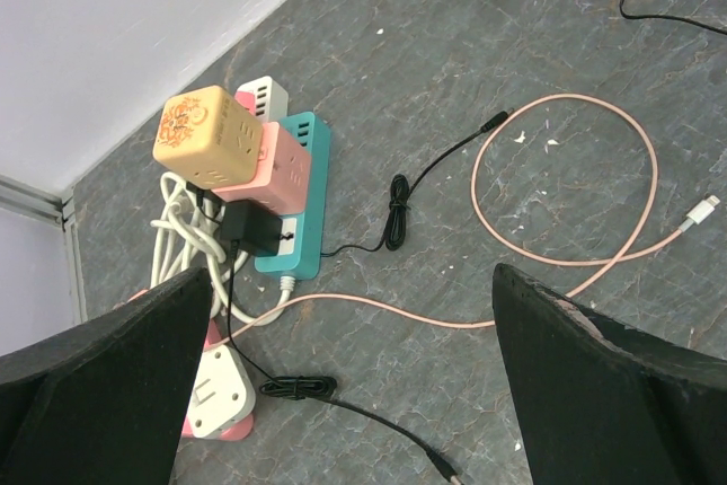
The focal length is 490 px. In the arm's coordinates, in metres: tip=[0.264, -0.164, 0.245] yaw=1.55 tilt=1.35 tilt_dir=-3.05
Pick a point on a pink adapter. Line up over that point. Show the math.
Pink adapter: pixel (276, 188)
Spot straight below the gripper: (508, 370)
Error right in the picture: about -0.146 m
Error up in the picture: about 0.141 m
Picture right, in the arm's axes = (cos(yaw), sin(yaw)) = (cos(1.55), sin(1.55)) = (0.021, 1.000)
Picture up, in the arm's axes = (-sin(yaw), cos(yaw)) = (-1.000, 0.021)
Move = error right * picture right + error up * picture up = -0.146 * (0.021, 1.000) + 0.141 * (-1.000, 0.021) = (-0.144, -0.143) m
Target = tip + move = (0.264, -0.164) + (-0.144, -0.143) = (0.120, -0.307) m
Length of the move = sqrt((-0.144)^2 + (-0.143)^2) = 0.203 m
Lined up already (within 0.02 m)? 0.203 >= 0.02, so no
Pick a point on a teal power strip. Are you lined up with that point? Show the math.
Teal power strip: pixel (296, 262)
Spot straight below the gripper: (508, 370)
Error right in the picture: about -0.156 m
Error up in the picture: about 0.097 m
Picture right, in the arm's axes = (cos(yaw), sin(yaw)) = (cos(1.55), sin(1.55)) = (0.021, 1.000)
Picture up, in the arm's axes = (-sin(yaw), cos(yaw)) = (-1.000, 0.021)
Move = error right * picture right + error up * picture up = -0.156 * (0.021, 1.000) + 0.097 * (-1.000, 0.021) = (-0.100, -0.154) m
Target = tip + move = (0.264, -0.164) + (-0.100, -0.154) = (0.164, -0.318) m
Length of the move = sqrt((-0.100)^2 + (-0.154)^2) = 0.184 m
Lined up (within 0.02 m)? 0.184 >= 0.02, so no
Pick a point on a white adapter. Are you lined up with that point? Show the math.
White adapter: pixel (223, 394)
Spot straight below the gripper: (508, 370)
Error right in the picture: about -0.214 m
Error up in the picture: about -0.007 m
Picture right, in the arm's axes = (cos(yaw), sin(yaw)) = (cos(1.55), sin(1.55)) = (0.021, 1.000)
Picture up, in the arm's axes = (-sin(yaw), cos(yaw)) = (-1.000, 0.021)
Move = error right * picture right + error up * picture up = -0.214 * (0.021, 1.000) + (-0.007) * (-1.000, 0.021) = (0.003, -0.214) m
Target = tip + move = (0.264, -0.164) + (0.003, -0.214) = (0.267, -0.378) m
Length of the move = sqrt(0.003^2 + (-0.214)^2) = 0.214 m
Lined up (within 0.02 m)? 0.214 >= 0.02, so no
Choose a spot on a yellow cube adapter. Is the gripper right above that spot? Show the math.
Yellow cube adapter: pixel (210, 130)
Spot straight below the gripper: (508, 370)
Error right in the picture: about -0.152 m
Error up in the picture: about 0.156 m
Picture right, in the arm's axes = (cos(yaw), sin(yaw)) = (cos(1.55), sin(1.55)) = (0.021, 1.000)
Picture up, in the arm's axes = (-sin(yaw), cos(yaw)) = (-1.000, 0.021)
Move = error right * picture right + error up * picture up = -0.152 * (0.021, 1.000) + 0.156 * (-1.000, 0.021) = (-0.159, -0.149) m
Target = tip + move = (0.264, -0.164) + (-0.159, -0.149) = (0.105, -0.313) m
Length of the move = sqrt((-0.159)^2 + (-0.149)^2) = 0.218 m
Lined up (within 0.02 m)? 0.218 >= 0.02, so no
